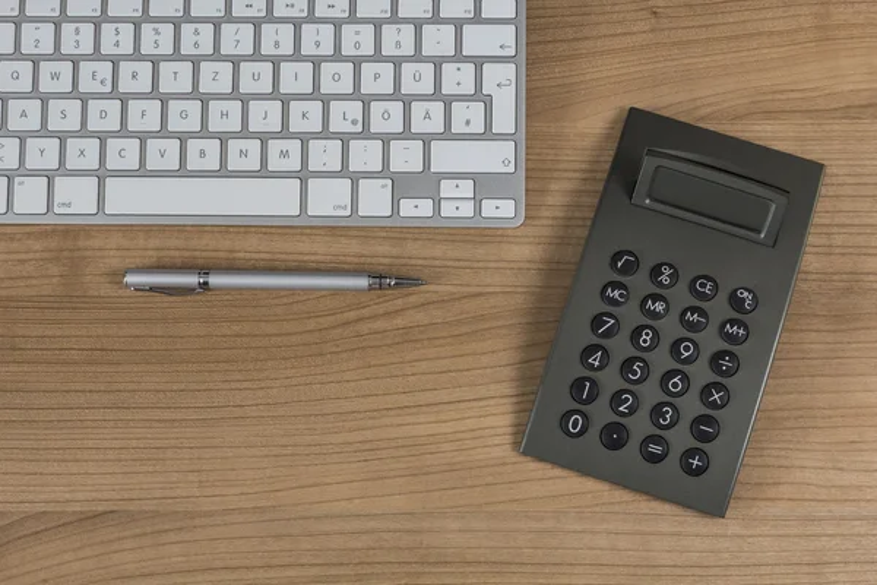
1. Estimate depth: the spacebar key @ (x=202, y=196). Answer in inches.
24.7 in.
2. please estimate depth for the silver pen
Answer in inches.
24.5 in.
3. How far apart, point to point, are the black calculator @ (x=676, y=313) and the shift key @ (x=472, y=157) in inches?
4.7 in.
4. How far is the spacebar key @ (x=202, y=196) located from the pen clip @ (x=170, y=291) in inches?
1.9 in.
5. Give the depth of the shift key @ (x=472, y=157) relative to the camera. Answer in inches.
24.7 in.
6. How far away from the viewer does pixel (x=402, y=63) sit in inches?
24.9 in.
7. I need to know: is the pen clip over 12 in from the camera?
Yes.
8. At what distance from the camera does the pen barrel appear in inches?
24.5 in.
